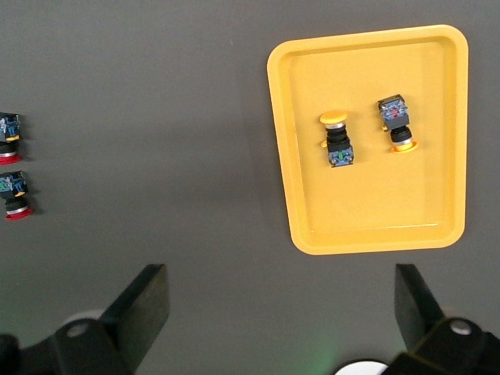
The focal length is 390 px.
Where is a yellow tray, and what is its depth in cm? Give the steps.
Pixel: (391, 200)
Opposite edges: (279, 152), (466, 133)
Apparent size = √((466 − 279)² + (152 − 133)²) = 188 px
Physical size ≈ 26.5 cm
Distance = focal length × physical size / apparent size = 390 × 26.5 / 188 = 55.0 cm
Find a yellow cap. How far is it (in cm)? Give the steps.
Pixel: (333, 117)
Opposite edges: (320, 117), (346, 117)
Apparent size = 346 − 320 = 26 px
Physical size ≈ 3.7 cm
Distance = focal length × physical size / apparent size = 390 × 3.7 / 26 = 55.5 cm
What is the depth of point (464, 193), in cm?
56.5
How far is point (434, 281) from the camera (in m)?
0.651
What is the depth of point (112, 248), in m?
0.680
